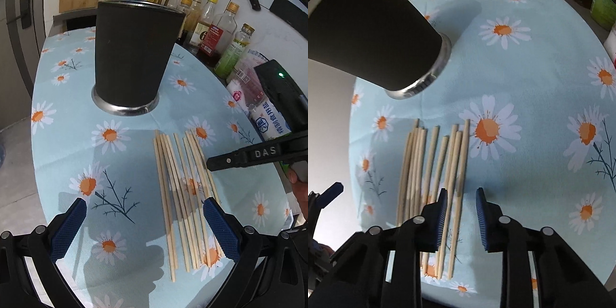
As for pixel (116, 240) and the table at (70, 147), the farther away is the table at (70, 147).
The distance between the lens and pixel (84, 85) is 230 millimeters.
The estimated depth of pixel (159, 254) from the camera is 144 millimeters.
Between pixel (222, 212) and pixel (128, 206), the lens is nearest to pixel (222, 212).
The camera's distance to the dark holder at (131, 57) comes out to 138 millimeters.
